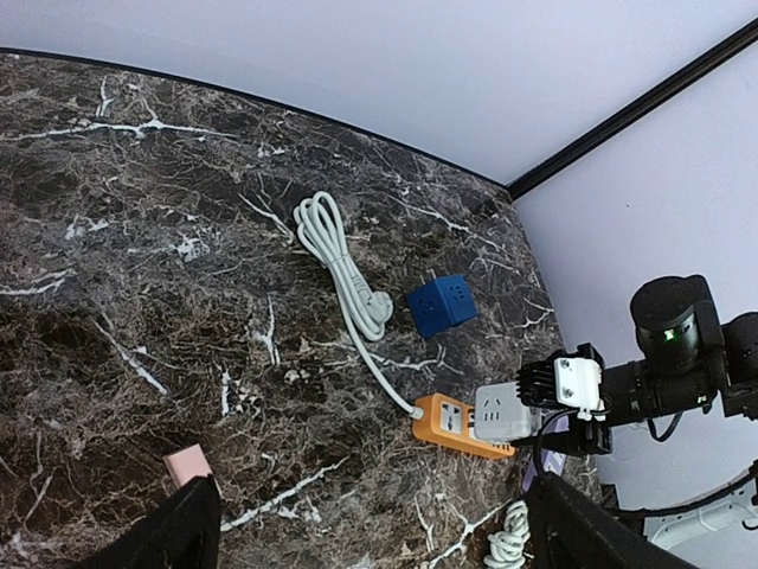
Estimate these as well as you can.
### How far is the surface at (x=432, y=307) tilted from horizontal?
88°.

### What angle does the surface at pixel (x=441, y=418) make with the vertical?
88°.

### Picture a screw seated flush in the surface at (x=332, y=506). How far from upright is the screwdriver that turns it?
0°.

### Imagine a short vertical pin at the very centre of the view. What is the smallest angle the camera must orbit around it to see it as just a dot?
47°.

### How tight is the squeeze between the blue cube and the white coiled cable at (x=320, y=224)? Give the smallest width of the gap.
2.5 inches.

